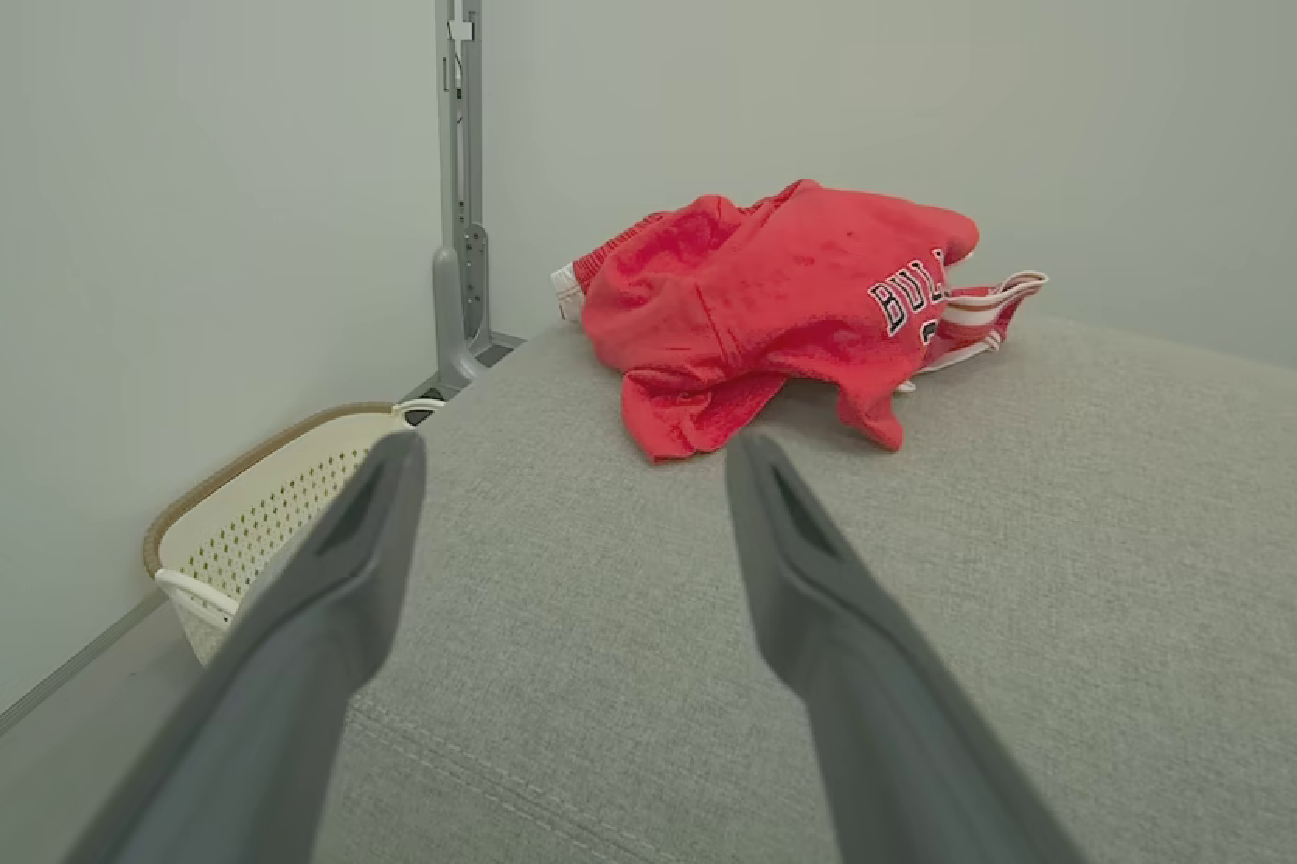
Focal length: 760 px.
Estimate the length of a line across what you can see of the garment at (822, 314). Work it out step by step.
True size ≈ 23.4 cm
Opposite edges: (585, 326), (1016, 306)
Apparent size = √((1016 − 585)² + (326 − 306)²) = 431 px
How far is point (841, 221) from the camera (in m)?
0.390
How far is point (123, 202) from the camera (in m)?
0.548
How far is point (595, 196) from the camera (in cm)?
96.6
